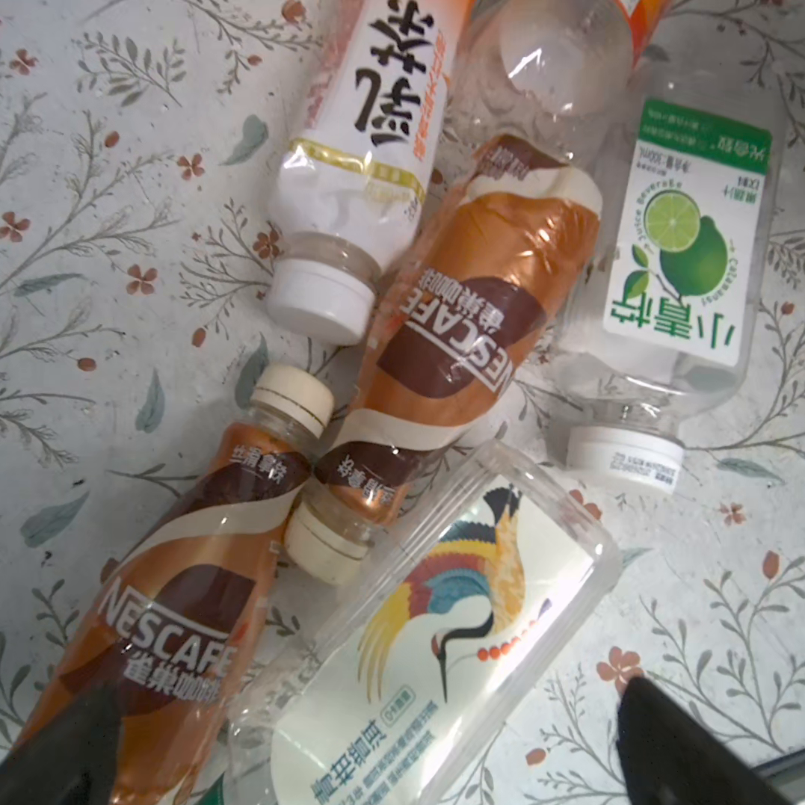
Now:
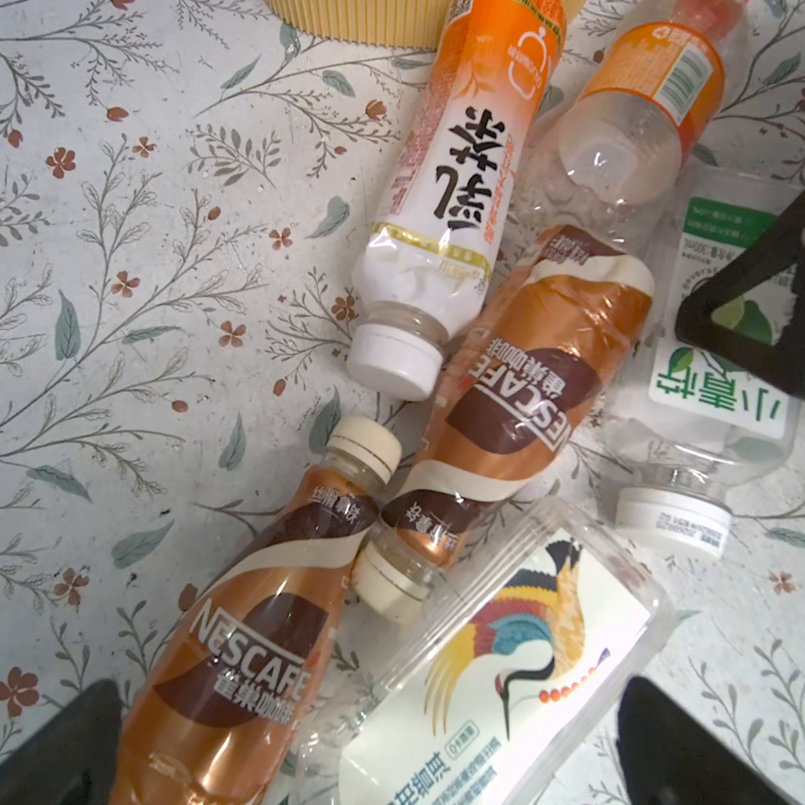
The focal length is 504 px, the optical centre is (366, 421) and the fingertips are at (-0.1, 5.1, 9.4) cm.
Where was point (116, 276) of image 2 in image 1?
[2, 218]
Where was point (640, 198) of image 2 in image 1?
[589, 105]
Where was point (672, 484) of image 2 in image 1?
[623, 420]
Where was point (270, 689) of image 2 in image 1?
[189, 669]
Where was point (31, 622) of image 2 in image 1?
out of view
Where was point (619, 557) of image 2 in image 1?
[563, 500]
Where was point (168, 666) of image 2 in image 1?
[75, 653]
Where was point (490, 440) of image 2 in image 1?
[425, 383]
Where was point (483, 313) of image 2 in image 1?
[417, 241]
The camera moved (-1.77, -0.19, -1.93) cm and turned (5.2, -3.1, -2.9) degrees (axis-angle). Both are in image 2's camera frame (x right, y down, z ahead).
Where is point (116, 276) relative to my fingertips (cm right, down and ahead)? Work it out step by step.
Match in image 1: (2, 218)
Lens distortion: small
Without the rotation = (2, 218) rotated by (-5.2, 3.1, 2.9) degrees = (61, 259)
Parallax in x = 61 − 116 = -55 px
Pixels from centre = 61 − 366 = -305 px
Depth = (focal length × move right − pixels from centre × move ahead) ÷ parallax = (504 × (-1.77) − (-305) × (-1.93)) ÷ (-55) = (-892.08 − 588.65) ÷ (-55) = -1480.73 ÷ (-55) = 26.9 cm
Right of the camera ≈ -13.4 cm
Down from the camera ≈ -7.2 cm
From the fingertips = (right, down, depth) − fingertips = (-13.4, -7.2, 26.9) − (-0.1, 5.1, 9.4) = (-13.3, -12.3, 17.5) cm
Would the fingertips close on that exact spot? no
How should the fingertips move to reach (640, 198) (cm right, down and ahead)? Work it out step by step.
Match in image 1: (589, 105)
Lens distortion: small, but non-square pixels can throw off triangulation
Depth by eye ≈ 21.6 cm
Right of the camera ≈ 11.7 cm
Down from the camera ≈ -9.0 cm
From the fingertips = (right, down, depth) − fingertips = (11.7, -9.0, 21.6) − (-0.1, 5.1, 9.4) = (11.8, -14.1, 12.2) cm
Would the fingertips close on that exact spot? no
